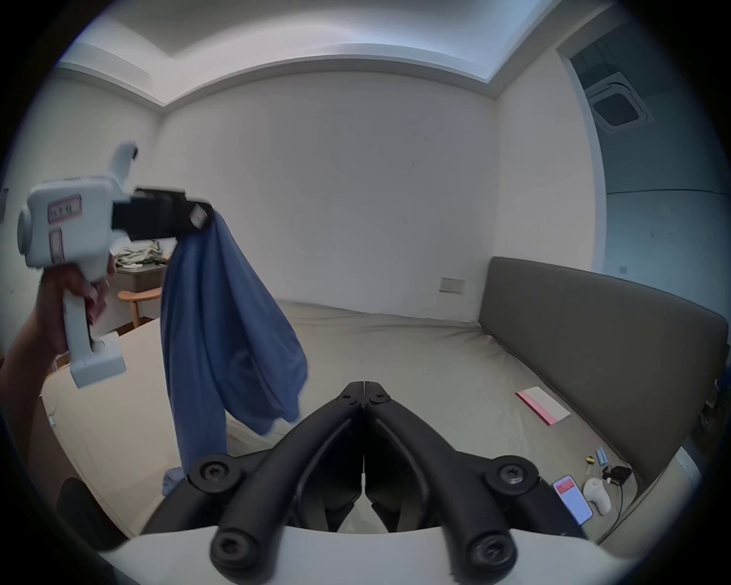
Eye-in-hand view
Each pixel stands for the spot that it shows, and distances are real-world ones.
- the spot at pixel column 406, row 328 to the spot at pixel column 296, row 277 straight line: 0.80 meters.
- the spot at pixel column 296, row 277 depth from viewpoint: 1.43 meters.
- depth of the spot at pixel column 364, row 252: 1.39 meters.
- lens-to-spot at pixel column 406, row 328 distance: 1.26 meters.
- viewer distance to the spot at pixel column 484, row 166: 1.24 meters.
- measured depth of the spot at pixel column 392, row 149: 1.24 meters.
